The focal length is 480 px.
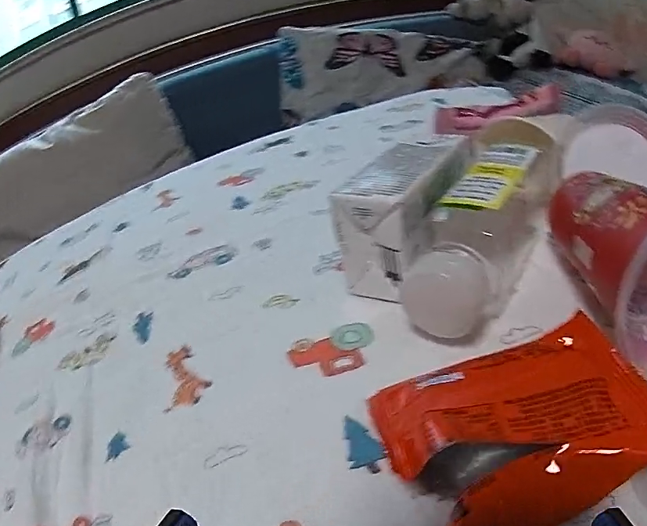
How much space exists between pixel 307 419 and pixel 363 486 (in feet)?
0.15

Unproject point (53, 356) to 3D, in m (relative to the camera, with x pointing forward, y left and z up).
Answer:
(0.311, 0.200, -0.056)

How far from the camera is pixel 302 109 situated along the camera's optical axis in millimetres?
1202

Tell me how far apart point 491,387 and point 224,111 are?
46.84 inches

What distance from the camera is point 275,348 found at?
25.8 cm

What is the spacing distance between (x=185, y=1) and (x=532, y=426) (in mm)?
1975

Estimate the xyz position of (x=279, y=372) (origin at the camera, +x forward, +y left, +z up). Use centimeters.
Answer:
(24.2, 2.3, -5.5)

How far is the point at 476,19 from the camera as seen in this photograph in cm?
134.7

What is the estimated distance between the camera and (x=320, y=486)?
18.1 centimetres

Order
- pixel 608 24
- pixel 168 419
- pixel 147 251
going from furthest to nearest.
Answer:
pixel 608 24
pixel 147 251
pixel 168 419

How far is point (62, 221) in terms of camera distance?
1.01 m

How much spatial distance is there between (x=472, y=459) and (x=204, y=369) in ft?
0.53

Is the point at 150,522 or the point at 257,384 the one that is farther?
the point at 257,384

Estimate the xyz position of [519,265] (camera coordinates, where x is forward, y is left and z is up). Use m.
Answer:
(0.265, -0.112, 0.002)

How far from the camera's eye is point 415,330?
24.6 centimetres

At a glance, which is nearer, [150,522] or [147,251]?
[150,522]

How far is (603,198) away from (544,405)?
0.12 meters

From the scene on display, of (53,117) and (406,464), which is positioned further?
(53,117)

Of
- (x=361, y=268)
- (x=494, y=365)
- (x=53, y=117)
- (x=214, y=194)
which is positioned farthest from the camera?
(x=53, y=117)

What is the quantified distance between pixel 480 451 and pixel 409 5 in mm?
1777

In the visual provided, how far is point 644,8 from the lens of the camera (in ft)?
3.15

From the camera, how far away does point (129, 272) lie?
0.37 m

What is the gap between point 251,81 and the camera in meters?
1.22
